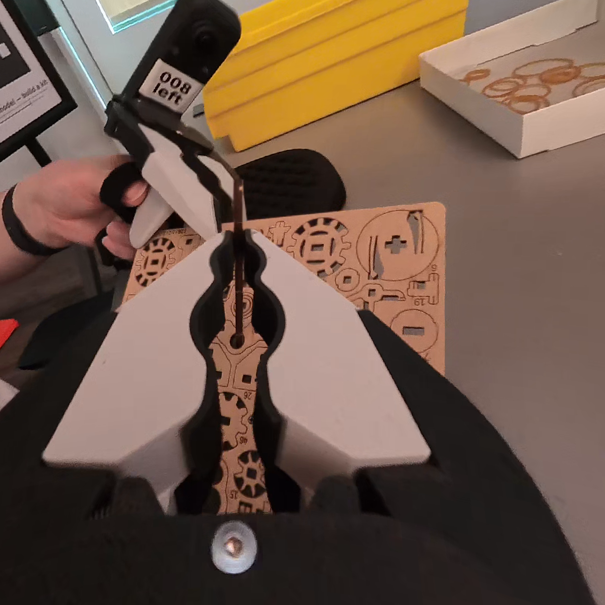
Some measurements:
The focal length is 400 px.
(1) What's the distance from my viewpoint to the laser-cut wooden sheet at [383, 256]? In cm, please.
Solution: I'd estimate 16.8 centimetres.
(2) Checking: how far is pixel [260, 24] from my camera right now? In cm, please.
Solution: That's 52.2 centimetres.
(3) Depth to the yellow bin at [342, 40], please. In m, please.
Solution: The depth is 0.390 metres.
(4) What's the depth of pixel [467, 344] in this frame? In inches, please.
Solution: About 8.6 inches from the camera.
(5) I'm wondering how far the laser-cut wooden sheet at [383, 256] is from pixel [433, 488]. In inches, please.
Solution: Estimated: 4.4 inches.
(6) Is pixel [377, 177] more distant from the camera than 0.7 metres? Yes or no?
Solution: No
